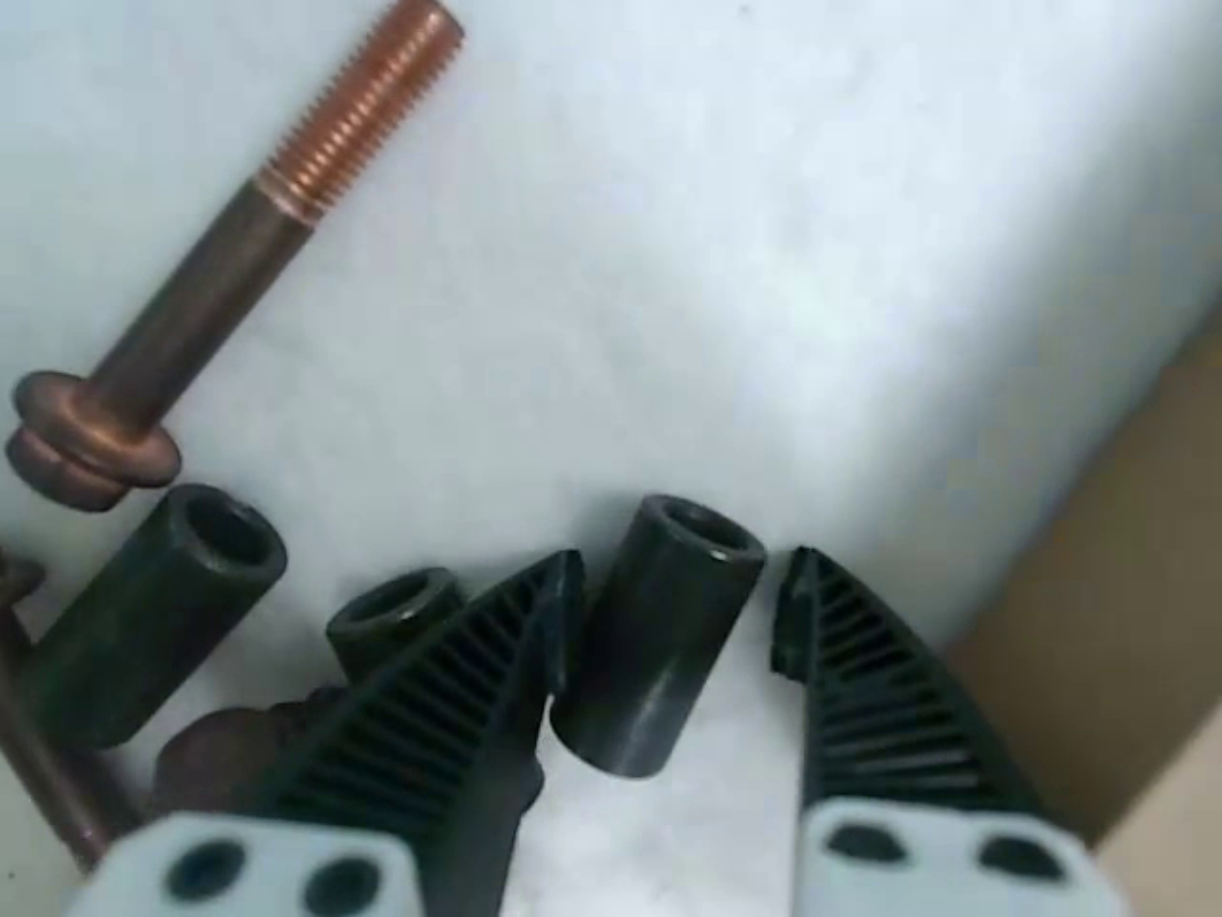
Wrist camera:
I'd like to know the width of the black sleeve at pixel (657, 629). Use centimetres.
Just about 1.8 cm.
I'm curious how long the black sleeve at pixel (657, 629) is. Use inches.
It's 1.5 in long.
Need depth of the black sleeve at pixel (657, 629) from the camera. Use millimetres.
That's 112 mm.
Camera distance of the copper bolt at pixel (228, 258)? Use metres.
Roughly 0.101 m from the viewpoint.
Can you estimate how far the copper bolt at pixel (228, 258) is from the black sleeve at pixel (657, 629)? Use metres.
About 0.069 m, straight-line.
